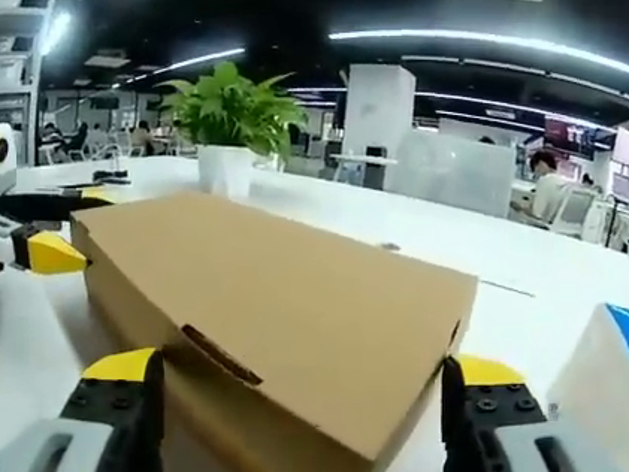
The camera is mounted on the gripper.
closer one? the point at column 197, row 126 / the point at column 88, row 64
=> the point at column 197, row 126
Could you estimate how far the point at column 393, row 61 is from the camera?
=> approximately 4.72 metres
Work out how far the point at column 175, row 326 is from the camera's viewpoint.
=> approximately 0.11 metres
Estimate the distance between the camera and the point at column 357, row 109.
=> approximately 5.25 metres
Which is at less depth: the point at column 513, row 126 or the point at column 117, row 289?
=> the point at column 117, row 289
